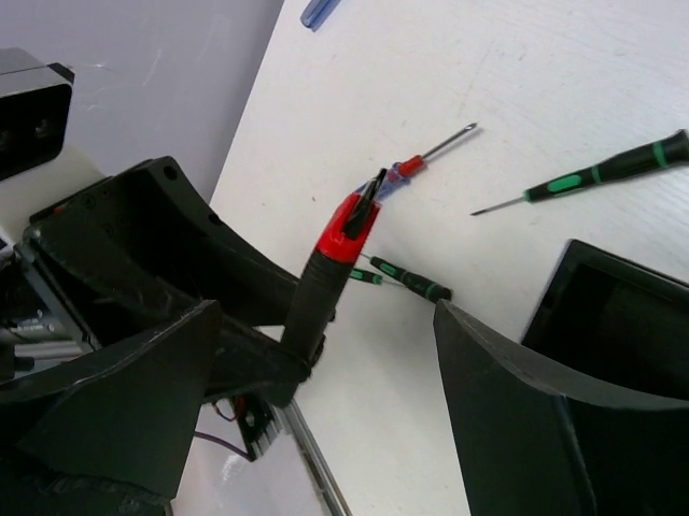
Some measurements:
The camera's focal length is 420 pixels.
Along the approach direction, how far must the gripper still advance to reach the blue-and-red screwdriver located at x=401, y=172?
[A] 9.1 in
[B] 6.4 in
A
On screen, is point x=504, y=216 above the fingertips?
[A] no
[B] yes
B
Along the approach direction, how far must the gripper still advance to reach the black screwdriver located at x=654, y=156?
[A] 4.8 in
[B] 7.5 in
A
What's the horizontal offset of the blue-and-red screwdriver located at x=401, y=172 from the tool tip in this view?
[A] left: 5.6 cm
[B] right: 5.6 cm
B
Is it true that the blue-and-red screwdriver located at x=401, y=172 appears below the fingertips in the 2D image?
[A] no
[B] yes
A
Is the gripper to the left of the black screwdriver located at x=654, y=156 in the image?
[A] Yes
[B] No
A
